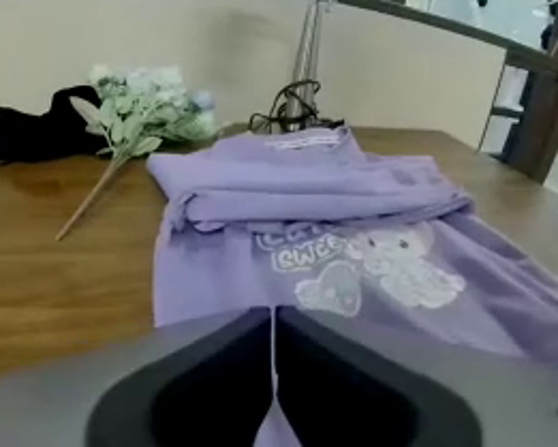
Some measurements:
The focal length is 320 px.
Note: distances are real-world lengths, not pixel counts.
- From the spot at pixel (11, 326), how far is the spot at pixel (142, 281)?
- 0.101 m.
- The spot at pixel (11, 326): more than 0.09 m from the lens or not? Return a boolean.
- True
- The spot at pixel (411, 343) or the spot at pixel (142, 281), farther from camera?
- The spot at pixel (142, 281).
- Which one is closer to the lens, the spot at pixel (509, 116) or the spot at pixel (191, 285), in this image?
- The spot at pixel (191, 285).
